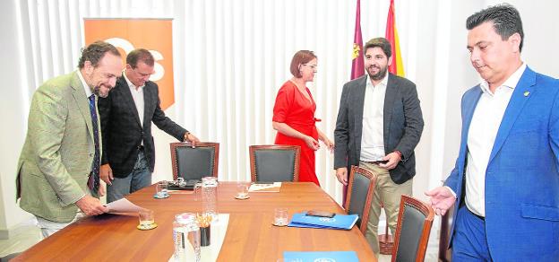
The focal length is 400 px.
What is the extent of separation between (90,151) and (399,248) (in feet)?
5.88

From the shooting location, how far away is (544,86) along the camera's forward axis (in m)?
1.60

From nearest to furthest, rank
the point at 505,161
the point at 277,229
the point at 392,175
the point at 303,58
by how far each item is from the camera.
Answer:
the point at 505,161, the point at 277,229, the point at 392,175, the point at 303,58

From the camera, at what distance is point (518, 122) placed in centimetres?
159

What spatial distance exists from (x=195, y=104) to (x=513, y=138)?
3.51m

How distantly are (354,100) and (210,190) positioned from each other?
1443 mm

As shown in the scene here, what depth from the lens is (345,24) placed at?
4398 millimetres

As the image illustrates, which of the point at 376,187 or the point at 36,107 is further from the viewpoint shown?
the point at 376,187

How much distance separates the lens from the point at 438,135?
431 cm

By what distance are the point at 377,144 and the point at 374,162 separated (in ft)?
0.47

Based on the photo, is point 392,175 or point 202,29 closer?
point 392,175

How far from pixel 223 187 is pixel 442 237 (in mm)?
1727

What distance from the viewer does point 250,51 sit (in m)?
4.46

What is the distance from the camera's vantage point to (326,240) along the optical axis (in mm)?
1743

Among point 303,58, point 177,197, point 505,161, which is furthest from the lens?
point 303,58

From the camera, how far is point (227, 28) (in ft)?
14.5

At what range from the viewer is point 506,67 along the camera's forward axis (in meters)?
1.66

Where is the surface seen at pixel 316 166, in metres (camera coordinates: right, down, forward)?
(0.43, 0.41, 4.62)

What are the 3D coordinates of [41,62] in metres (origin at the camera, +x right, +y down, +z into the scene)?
(-2.69, -0.77, 4.50)

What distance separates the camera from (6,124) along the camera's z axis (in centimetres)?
428

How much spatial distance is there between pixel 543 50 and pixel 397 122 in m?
1.13

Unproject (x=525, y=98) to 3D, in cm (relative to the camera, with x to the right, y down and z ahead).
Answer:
(99, -13, 160)

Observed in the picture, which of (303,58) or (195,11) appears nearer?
(303,58)
